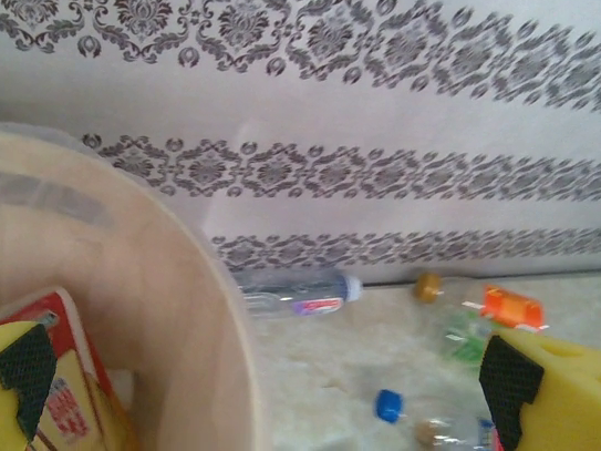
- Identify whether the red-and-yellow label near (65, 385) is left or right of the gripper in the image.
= left
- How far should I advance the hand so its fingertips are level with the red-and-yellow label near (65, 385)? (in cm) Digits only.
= 10.5
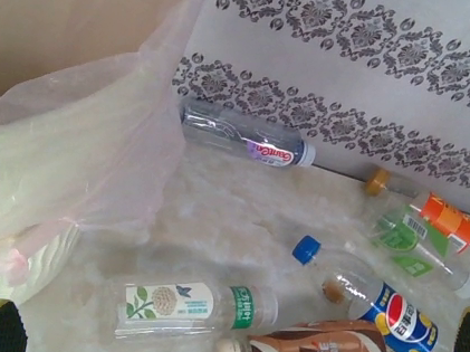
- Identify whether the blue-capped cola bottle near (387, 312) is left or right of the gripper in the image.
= right
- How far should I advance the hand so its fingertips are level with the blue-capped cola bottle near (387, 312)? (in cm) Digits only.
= 27.8
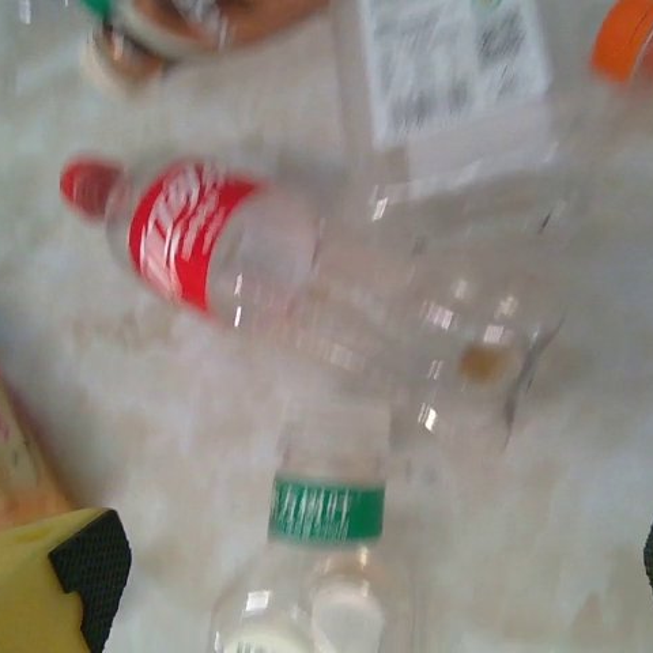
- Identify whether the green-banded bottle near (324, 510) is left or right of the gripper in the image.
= left
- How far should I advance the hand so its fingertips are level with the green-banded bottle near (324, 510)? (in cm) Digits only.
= 6.0
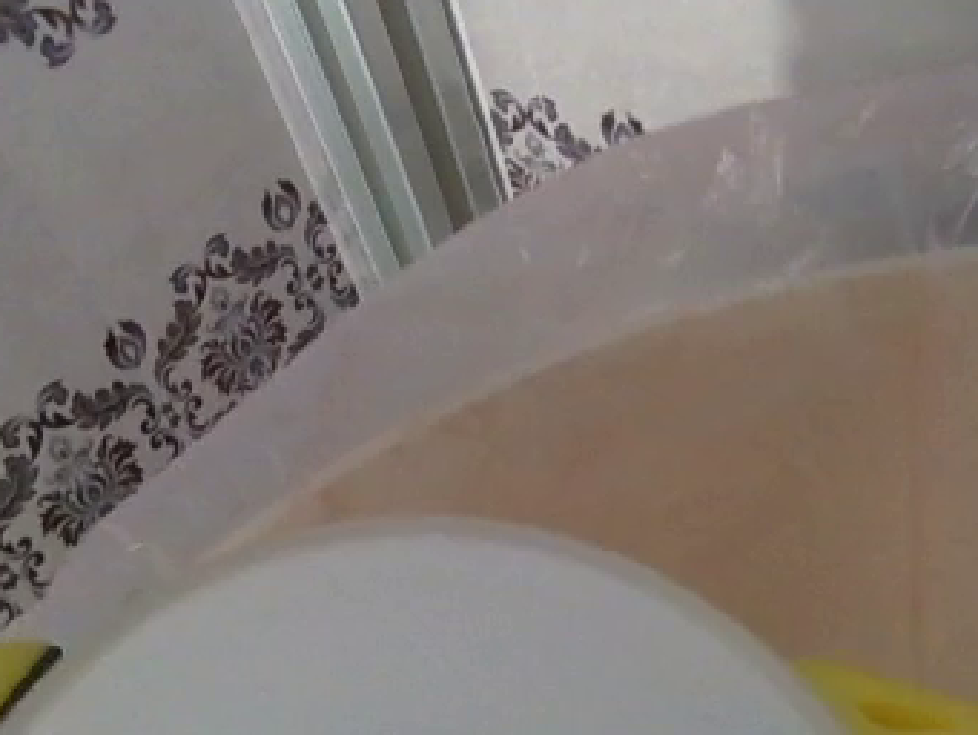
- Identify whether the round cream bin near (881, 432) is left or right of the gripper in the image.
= right
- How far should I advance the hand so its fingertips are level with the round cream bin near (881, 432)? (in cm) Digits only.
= 5.7
